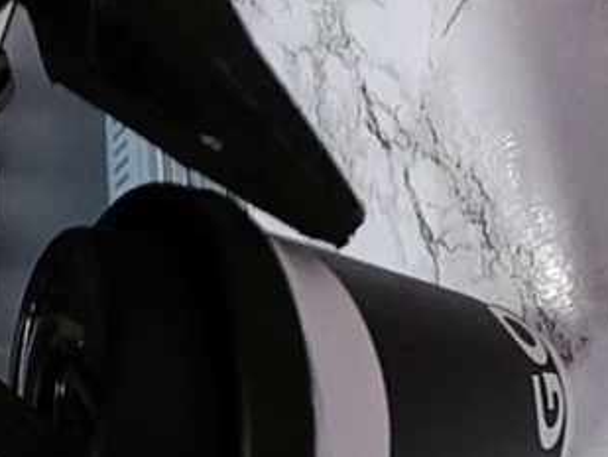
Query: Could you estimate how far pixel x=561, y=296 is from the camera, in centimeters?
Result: Close to 17.6 centimeters.
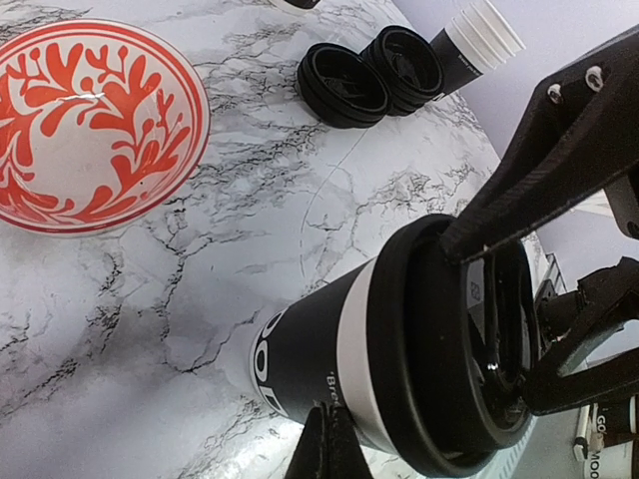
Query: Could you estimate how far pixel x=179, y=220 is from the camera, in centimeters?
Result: Close to 17.4 centimeters.
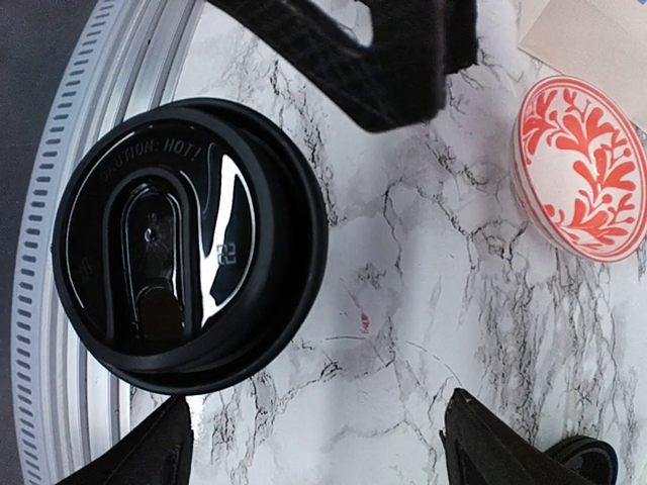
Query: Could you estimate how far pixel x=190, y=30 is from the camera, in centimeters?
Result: Close to 23.2 centimeters.
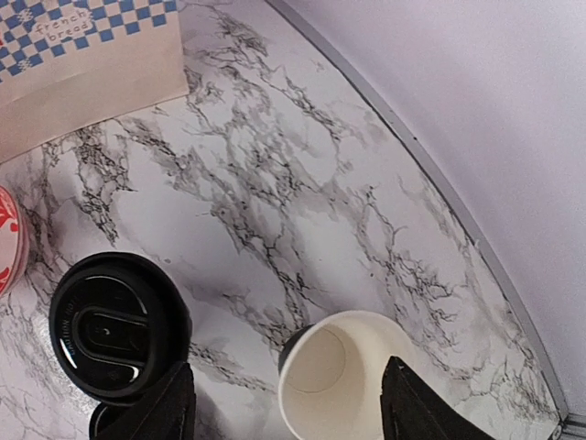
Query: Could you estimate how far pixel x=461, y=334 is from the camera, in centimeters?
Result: Close to 29.4 centimeters.
